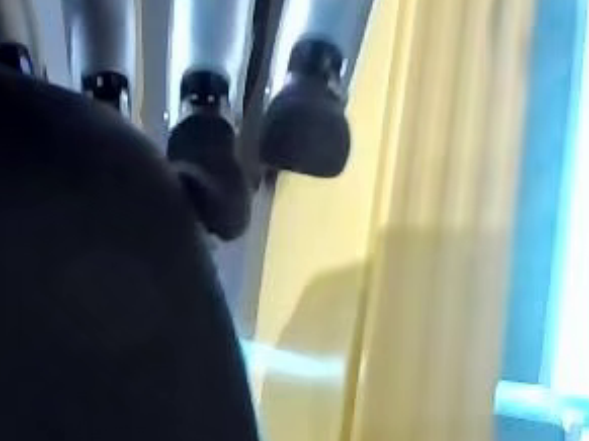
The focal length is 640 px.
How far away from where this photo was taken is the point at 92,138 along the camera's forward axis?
0.255ft

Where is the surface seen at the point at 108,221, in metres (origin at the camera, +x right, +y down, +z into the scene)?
(-0.021, 0.000, 0.072)

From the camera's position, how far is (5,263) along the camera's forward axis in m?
0.061

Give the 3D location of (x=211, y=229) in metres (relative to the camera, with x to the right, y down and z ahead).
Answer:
(-0.014, 0.001, 0.112)

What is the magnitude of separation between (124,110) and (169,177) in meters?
0.051

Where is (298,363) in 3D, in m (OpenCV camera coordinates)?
(0.002, 0.057, 0.259)

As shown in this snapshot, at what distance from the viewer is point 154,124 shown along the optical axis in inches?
5.57

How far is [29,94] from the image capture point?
0.074m

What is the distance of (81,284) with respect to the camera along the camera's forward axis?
2.55 inches

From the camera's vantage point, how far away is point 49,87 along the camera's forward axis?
7.9 centimetres

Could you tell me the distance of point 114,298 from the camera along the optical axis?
6.7 centimetres

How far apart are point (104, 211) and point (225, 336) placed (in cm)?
2.3

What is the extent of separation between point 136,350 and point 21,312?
1.4cm

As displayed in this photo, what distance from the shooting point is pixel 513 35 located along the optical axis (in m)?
0.281

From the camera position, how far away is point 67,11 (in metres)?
0.124
